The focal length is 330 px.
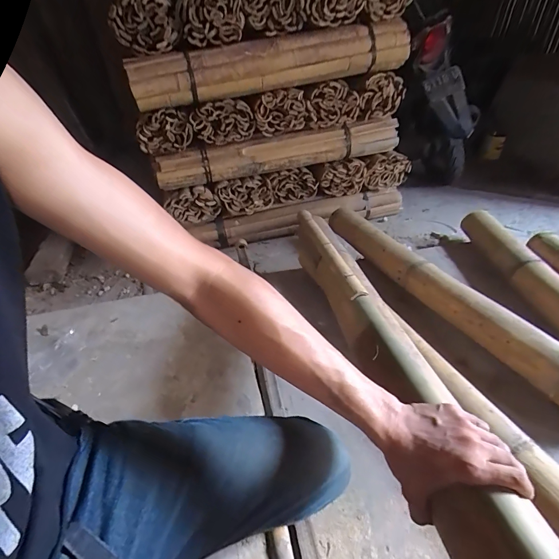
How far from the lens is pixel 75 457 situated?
1.261ft

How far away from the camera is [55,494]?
341mm

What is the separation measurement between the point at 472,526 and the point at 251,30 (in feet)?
4.613

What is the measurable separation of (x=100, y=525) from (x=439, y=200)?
5.478 feet

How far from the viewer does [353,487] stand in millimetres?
630

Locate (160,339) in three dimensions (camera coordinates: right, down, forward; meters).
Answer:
(-0.348, 0.174, 0.970)

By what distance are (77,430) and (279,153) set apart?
1171 millimetres

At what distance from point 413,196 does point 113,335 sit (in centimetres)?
147.1

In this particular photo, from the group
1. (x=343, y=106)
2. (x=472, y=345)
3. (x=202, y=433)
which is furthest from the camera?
(x=343, y=106)

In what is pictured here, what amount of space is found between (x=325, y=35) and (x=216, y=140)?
56.6 cm

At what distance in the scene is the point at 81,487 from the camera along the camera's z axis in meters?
0.372

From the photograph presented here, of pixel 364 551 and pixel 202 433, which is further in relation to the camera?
pixel 364 551

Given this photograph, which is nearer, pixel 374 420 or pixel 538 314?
pixel 374 420

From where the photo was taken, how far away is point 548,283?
897mm

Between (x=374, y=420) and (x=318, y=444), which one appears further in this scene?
(x=318, y=444)

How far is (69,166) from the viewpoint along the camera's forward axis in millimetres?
263

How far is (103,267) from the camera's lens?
4.723 feet

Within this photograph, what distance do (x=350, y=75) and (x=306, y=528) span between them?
1499mm

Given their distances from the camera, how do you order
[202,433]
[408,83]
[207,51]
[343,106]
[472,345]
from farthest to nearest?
1. [408,83]
2. [343,106]
3. [207,51]
4. [472,345]
5. [202,433]

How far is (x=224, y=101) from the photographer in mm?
1196

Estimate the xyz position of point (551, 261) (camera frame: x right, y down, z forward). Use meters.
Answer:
(0.851, -0.057, 1.044)

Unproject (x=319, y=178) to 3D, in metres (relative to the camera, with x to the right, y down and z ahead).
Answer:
(0.168, -0.426, 1.403)

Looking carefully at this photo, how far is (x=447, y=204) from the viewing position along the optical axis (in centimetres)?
155.1
